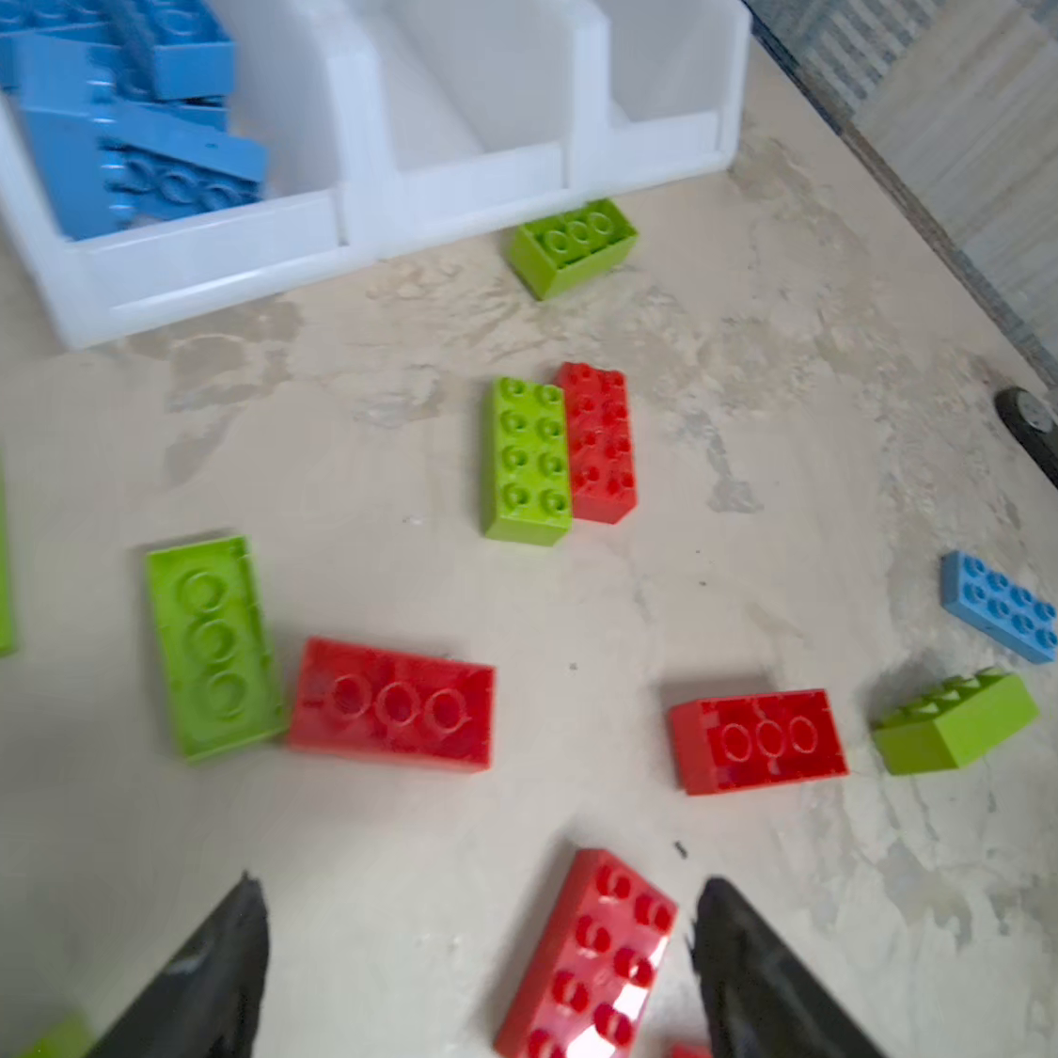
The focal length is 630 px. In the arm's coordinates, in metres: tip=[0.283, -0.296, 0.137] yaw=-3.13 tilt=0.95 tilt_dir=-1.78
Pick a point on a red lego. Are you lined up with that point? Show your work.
Red lego: pixel (575, 1013)
Spot straight below the gripper: (359, 891)
Offset right in the picture ≈ 0.064 m
Offset up in the picture ≈ -0.031 m
Picture right, in the arm's axes = (cos(yaw), sin(yaw)) = (cos(-3.13), sin(-3.13)) = (-1.000, -0.012)
Picture up, in the arm's axes = (-sin(yaw), cos(yaw)) = (0.012, -1.000)
Move = offset right × picture right + offset up × picture up = 0.064 × (-1.000, -0.012) + (-0.031) × (0.012, -1.000) = (-0.064, 0.030) m
Target = tip + move = (0.283, -0.296) + (-0.064, 0.030) = (0.219, -0.266) m
Length of the move = √((-0.064)² + 0.030²) = 0.071 m
Lined up (within 0.02 m)? 0.071 ≥ 0.02, so no
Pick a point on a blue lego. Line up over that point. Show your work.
Blue lego: pixel (982, 597)
Spot straight below the gripper: (359, 891)
Offset right in the picture ≈ 0.309 m
Offset up in the picture ≈ 0.122 m
Picture right, in the arm's axes = (cos(yaw), sin(yaw)) = (cos(-3.13), sin(-3.13)) = (-1.000, -0.012)
Picture up, in the arm's axes = (-sin(yaw), cos(yaw)) = (0.012, -1.000)
Move = offset right × picture right + offset up × picture up = 0.309 × (-1.000, -0.012) + 0.122 × (0.012, -1.000) = (-0.308, -0.126) m
Target = tip + move = (0.283, -0.296) + (-0.308, -0.126) = (-0.025, -0.422) m
Length of the move = √((-0.308)² + (-0.126)²) = 0.333 m
Lined up before the move (within 0.02 m)? 0.333 ≥ 0.02, so no
